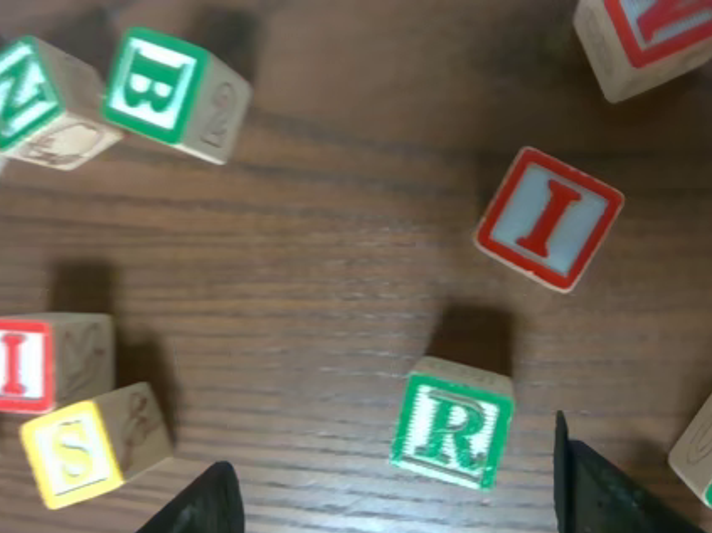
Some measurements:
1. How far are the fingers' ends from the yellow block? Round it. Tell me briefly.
Around 0.13 m, I'd say.
